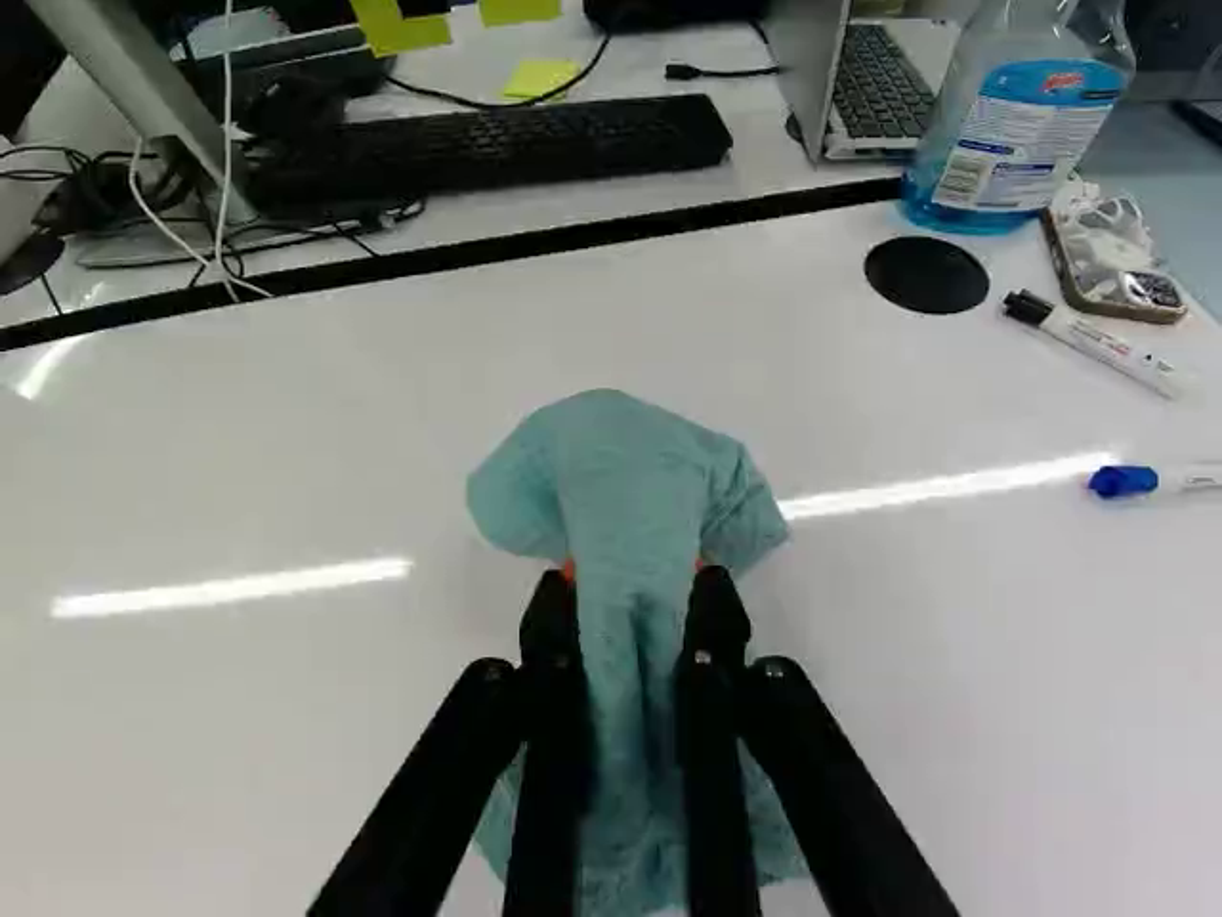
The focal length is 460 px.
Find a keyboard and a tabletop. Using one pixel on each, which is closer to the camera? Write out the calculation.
Keyboard: at (485, 153), depth ≈ 39.9 cm
Tabletop: at (251, 461), depth ≈ 29.3 cm
Depths: 29.3 < 39.9
Answer: tabletop
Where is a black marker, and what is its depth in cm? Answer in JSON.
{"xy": [1087, 339], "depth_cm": 29.3}
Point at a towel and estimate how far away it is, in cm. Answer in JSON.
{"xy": [642, 480], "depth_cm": 14.7}
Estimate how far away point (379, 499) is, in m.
0.275
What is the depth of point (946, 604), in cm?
22.7
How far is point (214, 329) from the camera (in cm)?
35.8
